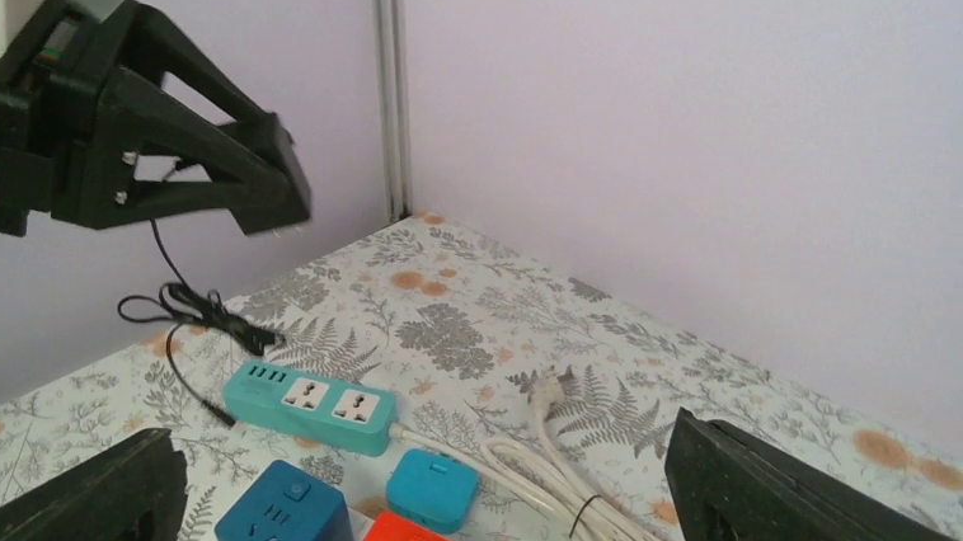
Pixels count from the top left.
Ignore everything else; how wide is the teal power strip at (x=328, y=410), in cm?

The teal power strip at (x=328, y=410): about 5.6 cm.

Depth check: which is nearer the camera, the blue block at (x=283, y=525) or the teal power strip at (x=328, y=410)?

The blue block.

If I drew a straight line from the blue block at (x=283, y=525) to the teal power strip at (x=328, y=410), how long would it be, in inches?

It's about 6.0 in.

